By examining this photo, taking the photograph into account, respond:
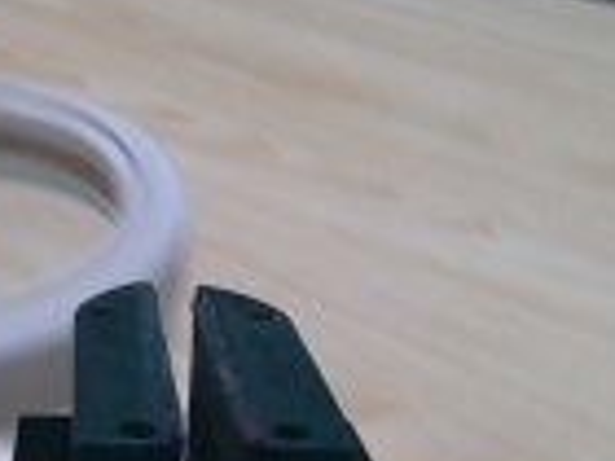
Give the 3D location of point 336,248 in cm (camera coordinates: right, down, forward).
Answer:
(0.7, 0.6, 30.4)

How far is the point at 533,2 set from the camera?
50.7cm

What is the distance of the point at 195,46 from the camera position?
42.5cm

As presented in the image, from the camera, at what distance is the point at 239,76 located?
1.316ft

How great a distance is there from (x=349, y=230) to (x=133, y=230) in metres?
0.190

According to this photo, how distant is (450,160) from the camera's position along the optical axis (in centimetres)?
36.1

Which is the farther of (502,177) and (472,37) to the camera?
(472,37)

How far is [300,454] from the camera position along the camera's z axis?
0.074 metres

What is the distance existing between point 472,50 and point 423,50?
0.83 inches

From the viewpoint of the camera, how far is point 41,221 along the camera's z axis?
0.169 m

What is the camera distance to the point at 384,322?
276 mm

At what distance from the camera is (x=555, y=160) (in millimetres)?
372

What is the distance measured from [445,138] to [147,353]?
296 mm

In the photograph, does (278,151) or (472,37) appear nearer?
(278,151)

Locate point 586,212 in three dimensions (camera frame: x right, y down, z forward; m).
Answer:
(0.088, -0.004, 0.342)

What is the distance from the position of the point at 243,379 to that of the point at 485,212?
0.258 metres

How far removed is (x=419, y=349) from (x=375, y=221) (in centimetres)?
6.3

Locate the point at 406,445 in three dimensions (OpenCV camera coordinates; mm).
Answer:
(23, 52, 236)

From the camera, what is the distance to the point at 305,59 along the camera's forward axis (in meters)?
0.424

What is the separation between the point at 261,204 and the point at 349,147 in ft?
0.177
